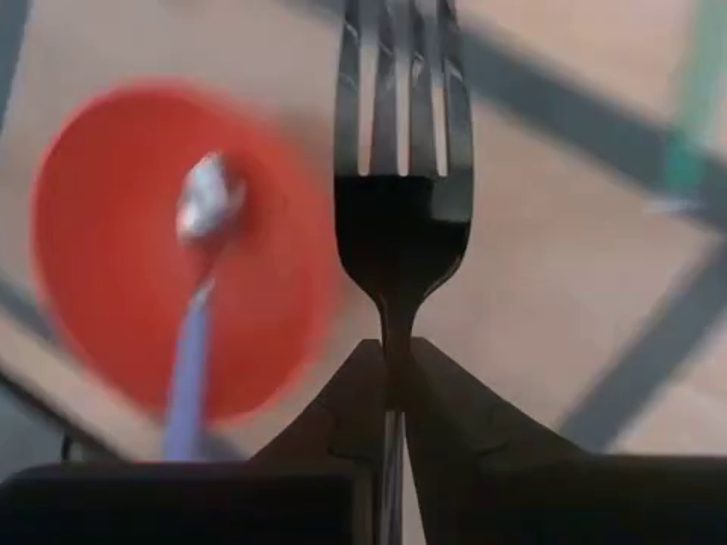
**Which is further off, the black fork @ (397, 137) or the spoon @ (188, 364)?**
spoon

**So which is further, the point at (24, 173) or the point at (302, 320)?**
point at (24, 173)

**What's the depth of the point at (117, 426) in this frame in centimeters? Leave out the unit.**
33.2

